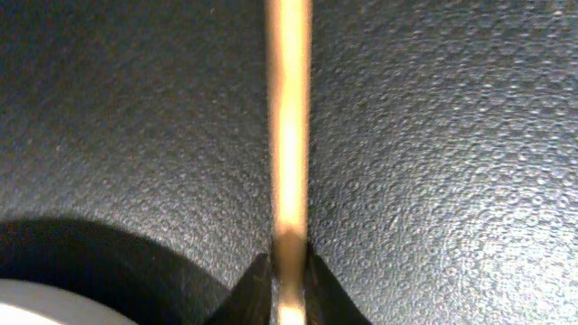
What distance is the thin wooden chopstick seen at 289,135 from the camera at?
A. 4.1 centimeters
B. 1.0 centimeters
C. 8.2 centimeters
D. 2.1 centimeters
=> C
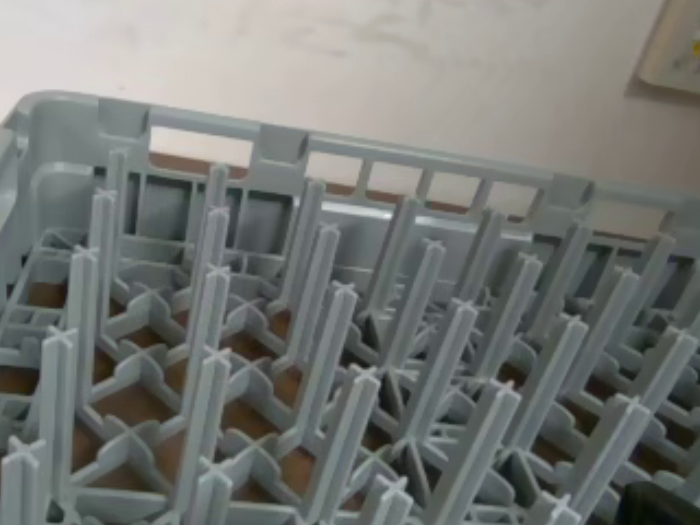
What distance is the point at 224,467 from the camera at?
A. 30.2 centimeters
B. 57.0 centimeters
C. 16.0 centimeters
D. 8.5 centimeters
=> A
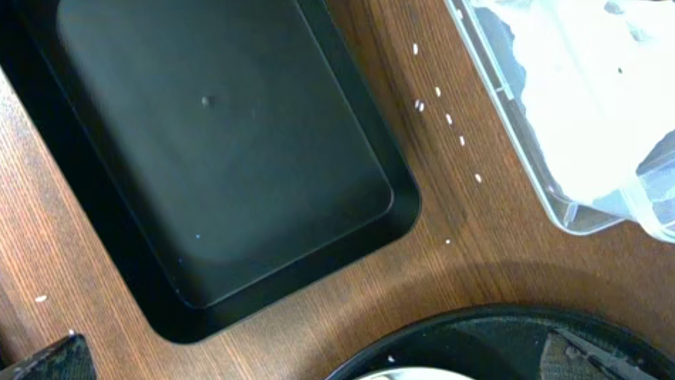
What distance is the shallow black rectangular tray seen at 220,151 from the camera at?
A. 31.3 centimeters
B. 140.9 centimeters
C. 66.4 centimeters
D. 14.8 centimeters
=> A
